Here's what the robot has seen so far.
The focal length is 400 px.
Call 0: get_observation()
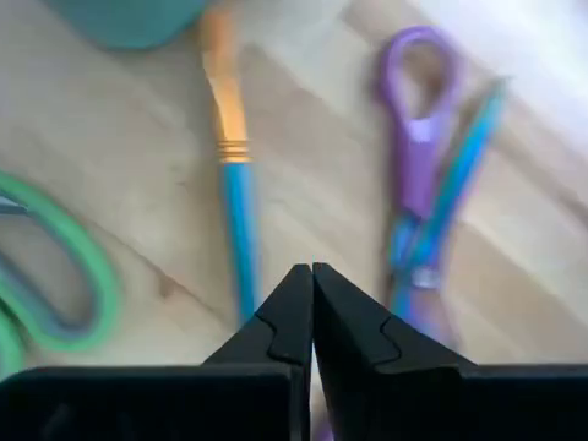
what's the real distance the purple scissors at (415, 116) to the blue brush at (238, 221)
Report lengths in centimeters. Close to 8.5 cm.
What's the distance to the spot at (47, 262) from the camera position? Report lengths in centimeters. It's roughly 13.5 cm from the lens.
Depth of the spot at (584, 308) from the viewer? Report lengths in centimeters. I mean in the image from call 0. Around 19.1 cm.
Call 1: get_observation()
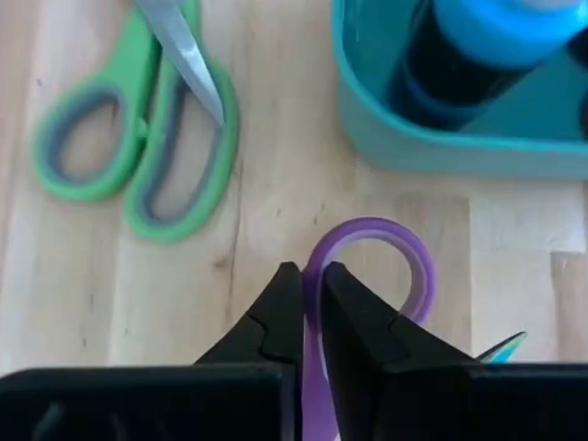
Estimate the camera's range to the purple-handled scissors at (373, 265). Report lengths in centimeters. About 15.2 cm from the camera.
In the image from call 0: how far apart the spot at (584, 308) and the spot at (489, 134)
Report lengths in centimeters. Close to 9.6 cm.
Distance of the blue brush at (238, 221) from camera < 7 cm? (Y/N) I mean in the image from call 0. N.
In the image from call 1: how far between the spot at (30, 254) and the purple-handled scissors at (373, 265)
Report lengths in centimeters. My estimate is 13.2 cm.
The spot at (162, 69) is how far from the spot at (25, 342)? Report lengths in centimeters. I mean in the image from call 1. Estimated: 11.7 cm.
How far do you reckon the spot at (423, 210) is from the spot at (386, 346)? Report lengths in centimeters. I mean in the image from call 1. Estimated: 9.9 cm.
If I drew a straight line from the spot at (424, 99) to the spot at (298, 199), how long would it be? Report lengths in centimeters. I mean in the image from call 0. Around 6.8 cm, point to point.
